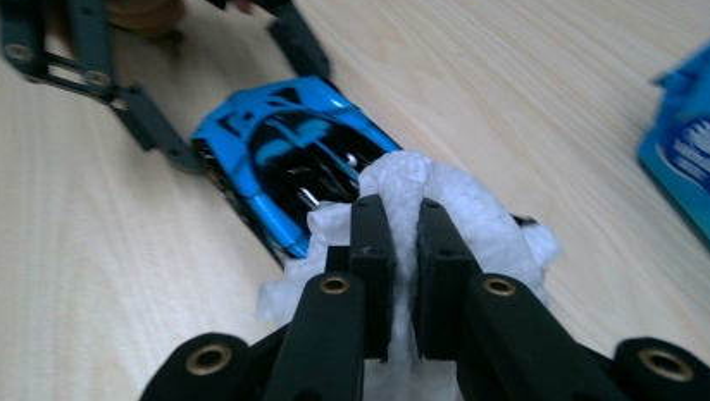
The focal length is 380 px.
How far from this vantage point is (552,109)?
19.9 centimetres

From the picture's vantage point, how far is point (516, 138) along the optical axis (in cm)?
18.6

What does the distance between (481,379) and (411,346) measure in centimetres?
2.1

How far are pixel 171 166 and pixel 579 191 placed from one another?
18.6 centimetres

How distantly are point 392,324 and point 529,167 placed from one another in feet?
0.415

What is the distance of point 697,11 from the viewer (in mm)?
260

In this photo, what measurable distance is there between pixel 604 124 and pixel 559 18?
4.03 inches

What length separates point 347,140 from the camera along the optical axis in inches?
6.07

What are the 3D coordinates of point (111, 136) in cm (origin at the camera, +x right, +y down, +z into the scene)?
(-11.8, -3.1, 18.1)

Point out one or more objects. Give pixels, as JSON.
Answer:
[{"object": "white wipe", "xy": [457, 215]}]

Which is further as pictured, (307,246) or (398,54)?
(398,54)

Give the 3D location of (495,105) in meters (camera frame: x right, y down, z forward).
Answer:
(0.075, -0.051, 0.199)

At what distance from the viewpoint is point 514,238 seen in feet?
0.322

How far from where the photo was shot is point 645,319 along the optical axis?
13.6 cm

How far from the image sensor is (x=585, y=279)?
0.144 metres

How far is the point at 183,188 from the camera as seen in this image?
0.165 m

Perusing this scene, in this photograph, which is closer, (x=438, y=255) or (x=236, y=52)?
(x=438, y=255)

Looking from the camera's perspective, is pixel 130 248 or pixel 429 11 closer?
pixel 130 248
